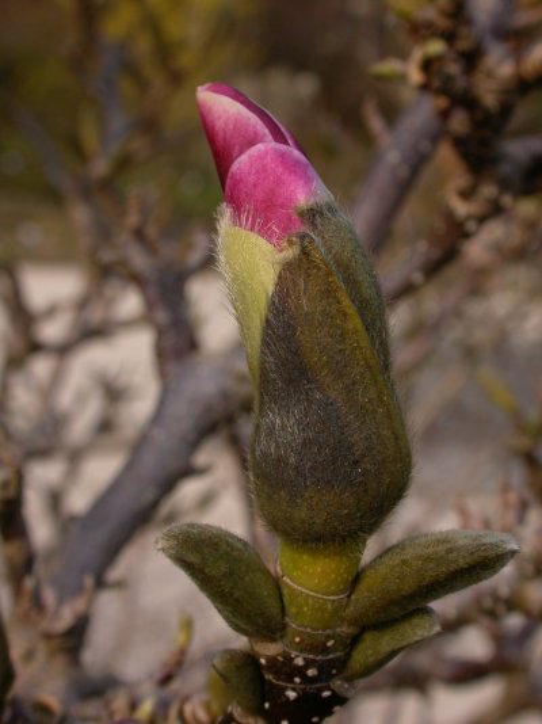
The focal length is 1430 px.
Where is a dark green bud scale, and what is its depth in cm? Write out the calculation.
Position in the image: (324, 407)
Edges: (329, 217), (332, 543)
Size in pixels = √((332 - 329)² + (543 - 217)²) = 326 px
Real size ≈ 3.5 cm
Depth = focal length · real size / size in pixels = 1430 · 3.5 / 326 = 15.4 cm
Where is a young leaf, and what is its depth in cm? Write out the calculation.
Position in the image: (426, 572)
Edges: (347, 608), (511, 536)
Size in pixels = √((511 - 347)² + (608 - 536)²) = 179 px
Real size ≈ 2.0 cm
Depth = focal length · real size / size in pixels = 1430 · 2.0 / 179 = 16.0 cm
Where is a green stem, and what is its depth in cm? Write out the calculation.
Position in the image: (316, 594)
Edges: (313, 654), (319, 548)
Size in pixels = √((319 - 313)² + (654 - 548)²) = 106 px
Real size ≈ 1.2 cm
Depth = focal length · real size / size in pixels = 1430 · 1.2 / 106 = 16.2 cm
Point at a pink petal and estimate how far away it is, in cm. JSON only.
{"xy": [273, 190], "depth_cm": 15.1}
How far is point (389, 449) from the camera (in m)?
0.154
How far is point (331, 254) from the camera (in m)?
0.151
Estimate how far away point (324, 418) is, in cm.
15.4
